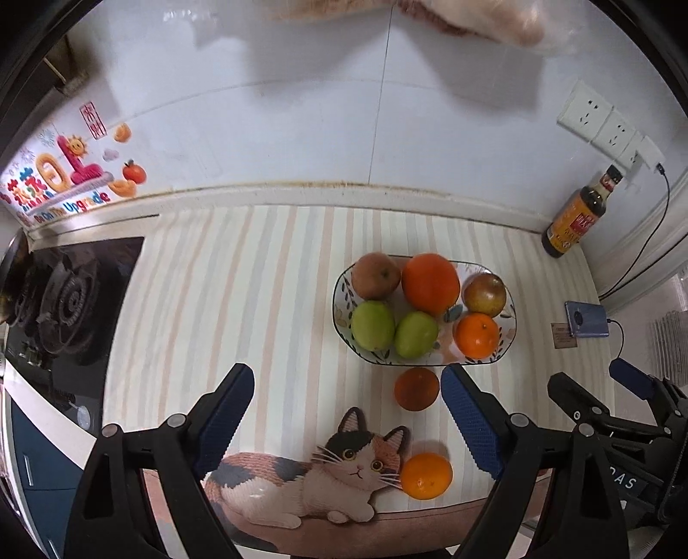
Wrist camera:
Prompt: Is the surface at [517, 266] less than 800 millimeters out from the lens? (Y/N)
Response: Y.

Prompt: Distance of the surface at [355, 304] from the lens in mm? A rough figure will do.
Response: 358 millimeters.

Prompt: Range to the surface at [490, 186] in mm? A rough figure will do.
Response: 380 millimeters.

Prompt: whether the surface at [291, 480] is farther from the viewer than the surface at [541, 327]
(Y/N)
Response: N.

